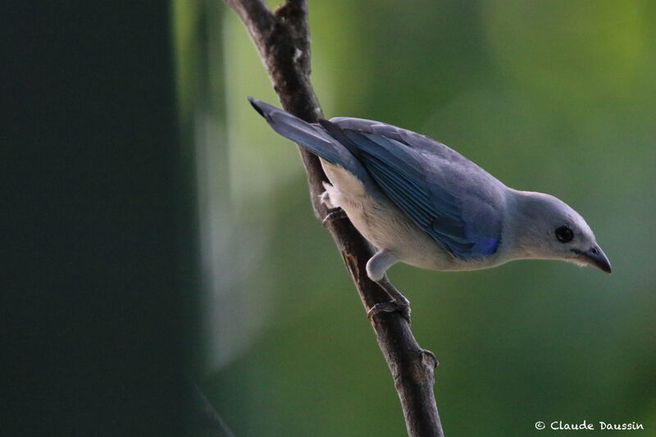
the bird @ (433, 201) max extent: 6 in
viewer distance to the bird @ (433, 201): 15 in
